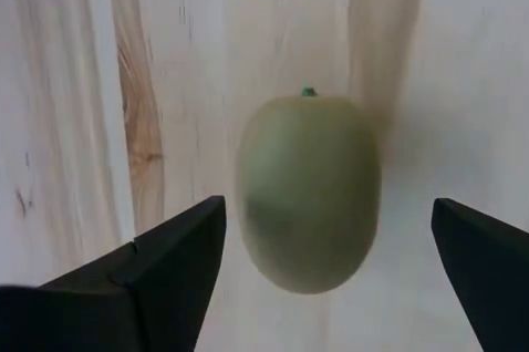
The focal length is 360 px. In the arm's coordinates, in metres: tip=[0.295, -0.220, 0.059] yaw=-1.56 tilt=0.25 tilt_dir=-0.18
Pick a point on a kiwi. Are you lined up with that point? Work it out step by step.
Kiwi: at (308, 192)
Where the gripper would land: (325, 212)
Offset right in the picture ≈ -0.006 m
Offset up in the picture ≈ 0.006 m
Picture right, in the arm's axes = (cos(yaw), sin(yaw)) = (cos(-1.56), sin(-1.56)) = (0.011, -1.000)
Picture up, in the arm's axes = (-sin(yaw), cos(yaw)) = (1.000, 0.011)
Move = offset right × picture right + offset up × picture up = -0.006 × (0.011, -1.000) + 0.006 × (1.000, 0.011) = (0.006, 0.006) m
Target = tip + move = (0.295, -0.220) + (0.006, 0.006) = (0.301, -0.214) m
Distance to move = √(0.006² + 0.006²) = 0.008 m
Lined up (within 0.02 m)? 0.008 < 0.02, so yes
